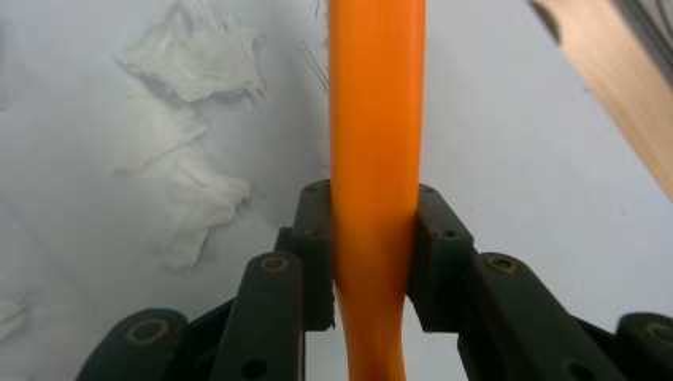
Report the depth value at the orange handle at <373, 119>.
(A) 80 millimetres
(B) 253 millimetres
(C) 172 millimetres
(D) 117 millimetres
(A)
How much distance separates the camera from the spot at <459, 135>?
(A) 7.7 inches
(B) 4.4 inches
(A)
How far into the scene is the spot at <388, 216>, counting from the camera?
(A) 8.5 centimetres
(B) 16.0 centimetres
(A)
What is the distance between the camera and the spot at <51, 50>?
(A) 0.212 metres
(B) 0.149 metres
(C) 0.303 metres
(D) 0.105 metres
(B)
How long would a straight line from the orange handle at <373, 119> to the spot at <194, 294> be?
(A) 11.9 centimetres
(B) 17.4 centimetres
(A)
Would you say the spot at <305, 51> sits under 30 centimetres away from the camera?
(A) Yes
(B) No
(A)
